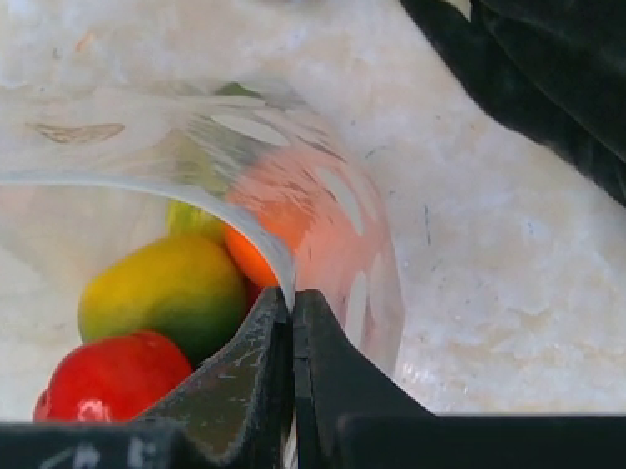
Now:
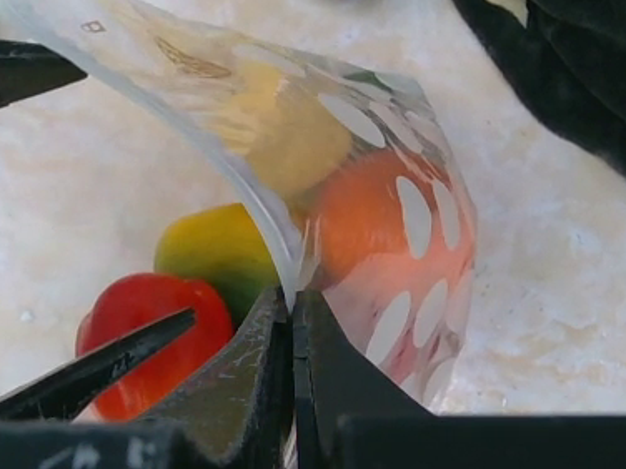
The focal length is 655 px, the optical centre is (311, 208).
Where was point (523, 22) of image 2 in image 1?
[467, 16]
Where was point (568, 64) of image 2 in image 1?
[512, 57]
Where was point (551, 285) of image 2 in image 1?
[506, 274]
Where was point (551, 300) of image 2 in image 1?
[506, 288]
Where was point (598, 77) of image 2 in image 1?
[541, 71]
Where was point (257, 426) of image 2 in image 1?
on the gripper
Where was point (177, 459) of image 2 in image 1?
on the gripper
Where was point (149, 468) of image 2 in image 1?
on the gripper
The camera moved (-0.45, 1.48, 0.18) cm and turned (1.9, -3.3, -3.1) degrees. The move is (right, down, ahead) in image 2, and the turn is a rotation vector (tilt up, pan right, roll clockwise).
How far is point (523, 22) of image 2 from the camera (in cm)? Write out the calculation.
Match in image 1: (467, 16)
Lens distortion: small
Without the rotation = (467, 16) rotated by (-1.9, 3.3, 3.1) degrees = (516, 46)
Disparity in y = 46 - 22 = 24 px
Pixels from centre = 46 - 208 = -162 px
Depth = (focal length · move down - pixels from centre · move ahead) / disparity = (655 · 1.48 - (-162) · 0.18) / 24 = (969.4 - (-29.16)) / 24 = 998.56 / 24 = 41.6 cm
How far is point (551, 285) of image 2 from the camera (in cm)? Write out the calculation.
Match in image 1: (506, 274)
Lens distortion: small
Without the rotation = (506, 274) rotated by (-1.9, 3.3, 3.1) degrees = (544, 309)
Disparity in y = 309 - 285 = 24 px
Pixels from centre = 309 - 208 = 101 px
Depth = (focal length · move down - pixels from centre · move ahead) / disparity = (655 · 1.48 - 101 · 0.18) / 24 = (969.4 - 18.18) / 24 = 951.22 / 24 = 39.6 cm
